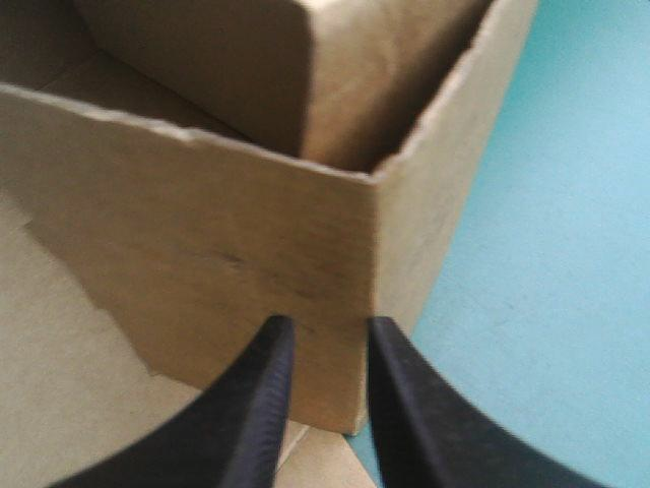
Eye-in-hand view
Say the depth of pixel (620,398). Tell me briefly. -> I'd say 0.235 meters.
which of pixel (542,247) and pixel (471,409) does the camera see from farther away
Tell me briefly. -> Pixel (542,247) is the more distant one.
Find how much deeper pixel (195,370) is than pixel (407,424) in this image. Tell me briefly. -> Looks like 0.145 meters.
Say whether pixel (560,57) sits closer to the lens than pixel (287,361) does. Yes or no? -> no
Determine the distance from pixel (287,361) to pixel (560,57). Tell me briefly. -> They're about 0.342 meters apart.
